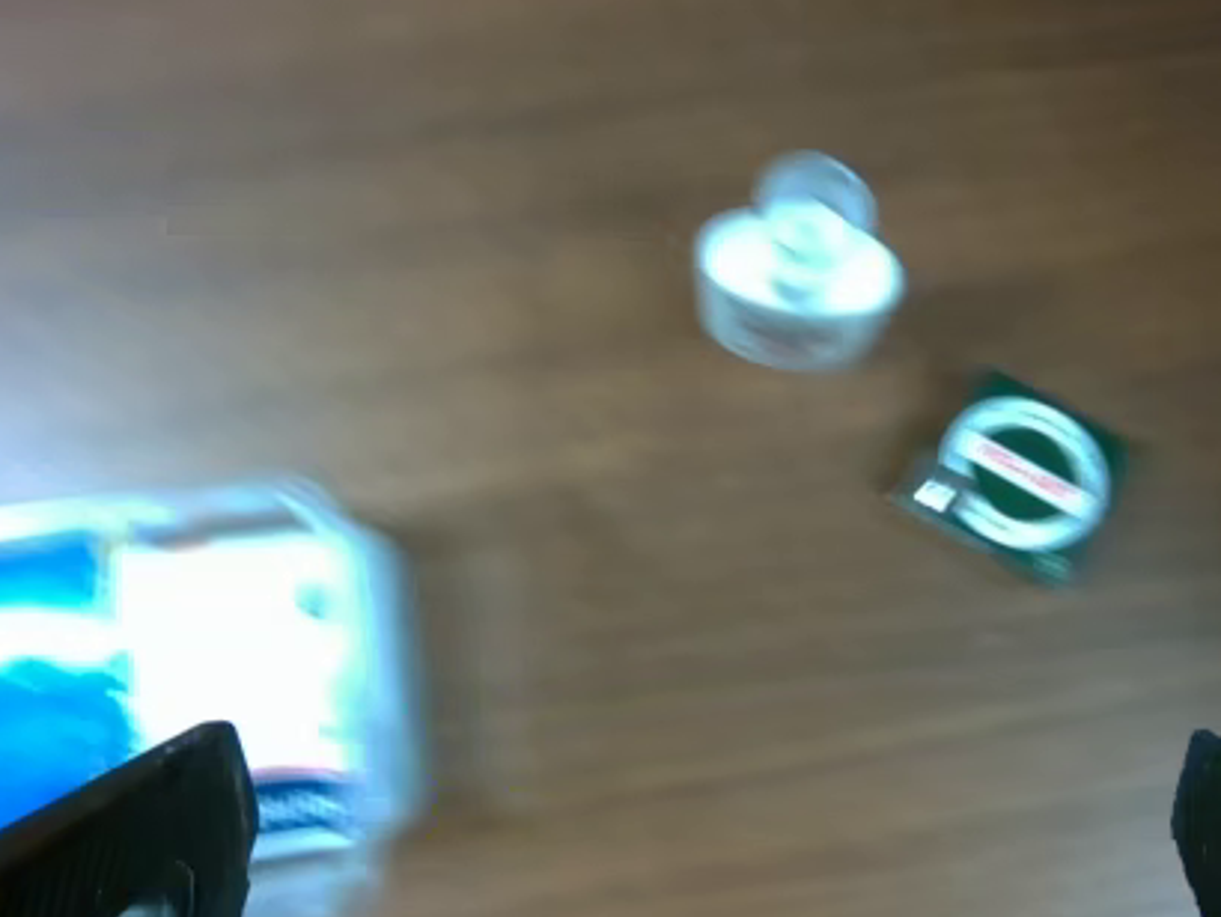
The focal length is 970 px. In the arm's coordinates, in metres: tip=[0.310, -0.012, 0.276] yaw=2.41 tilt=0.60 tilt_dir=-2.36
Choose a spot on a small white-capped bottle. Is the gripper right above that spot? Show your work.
Small white-capped bottle: pixel (796, 272)
Going straight down, the gripper lands at: (710, 636)
Error right in the picture ≈ 0.023 m
Error up in the picture ≈ 0.112 m
Picture right, in the arm's axes = (cos(yaw), sin(yaw)) = (cos(2.41), sin(2.41)) = (-0.744, 0.668)
Picture up, in the arm's axes = (-sin(yaw), cos(yaw)) = (-0.668, -0.744)
Move = error right · picture right + error up · picture up = 0.023 · (-0.744, 0.668) + 0.112 · (-0.668, -0.744) = (-0.092, -0.068) m
New position = tip + move = (0.310, -0.012) + (-0.092, -0.068) = (0.218, -0.080) m
Distance to move = √((-0.092)² + (-0.068)²) = 0.114 m
Lined up (within 0.02 m)? 0.114 ≥ 0.02, so no
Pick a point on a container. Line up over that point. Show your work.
Container: pixel (102, 620)
Going straight down, the gripper lands at: (710, 636)
Error right in the picture ≈ -0.216 m
Error up in the picture ≈ 0.004 m
Picture right, in the arm's axes = (cos(yaw), sin(yaw)) = (cos(2.41), sin(2.41)) = (-0.744, 0.668)
Picture up, in the arm's axes = (-sin(yaw), cos(yaw)) = (-0.668, -0.744)
Move = error right · picture right + error up · picture up = -0.216 · (-0.744, 0.668) + 0.004 · (-0.668, -0.744) = (0.158, -0.147) m
New position = tip + move = (0.310, -0.012) + (0.158, -0.147) = (0.468, -0.159) m
Distance to move = √(0.158² + (-0.147)²) = 0.216 m
Lined up before moving (within 0.02 m)? 0.216 ≥ 0.02, so no
